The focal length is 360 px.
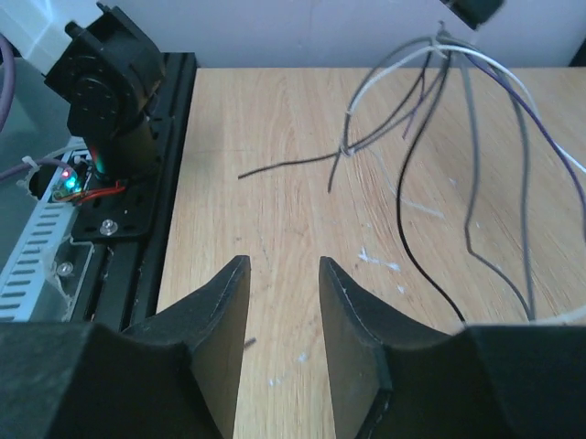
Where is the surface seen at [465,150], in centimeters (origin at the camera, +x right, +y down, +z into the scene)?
(21.9, -9.1, 45.9)

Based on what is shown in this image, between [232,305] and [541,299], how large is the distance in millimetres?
317

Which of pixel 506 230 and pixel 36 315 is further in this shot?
pixel 506 230

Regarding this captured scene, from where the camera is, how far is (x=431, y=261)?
13.24 inches

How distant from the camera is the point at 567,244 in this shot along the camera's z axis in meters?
0.36

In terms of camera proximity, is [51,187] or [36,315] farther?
[51,187]

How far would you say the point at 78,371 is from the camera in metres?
0.04

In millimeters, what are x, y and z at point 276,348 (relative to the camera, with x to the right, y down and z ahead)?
(-14, 97, 274)

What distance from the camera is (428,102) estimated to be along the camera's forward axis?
0.54m

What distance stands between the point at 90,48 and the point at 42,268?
184mm

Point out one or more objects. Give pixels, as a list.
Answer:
- wires (434,103)

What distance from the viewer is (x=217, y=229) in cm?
35.2

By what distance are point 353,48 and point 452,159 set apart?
1.043ft

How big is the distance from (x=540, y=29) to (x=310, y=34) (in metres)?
0.42

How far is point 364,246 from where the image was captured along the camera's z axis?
0.34 metres

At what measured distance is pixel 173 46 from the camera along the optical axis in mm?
603

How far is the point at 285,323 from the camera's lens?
289mm

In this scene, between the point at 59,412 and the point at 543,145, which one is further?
the point at 543,145
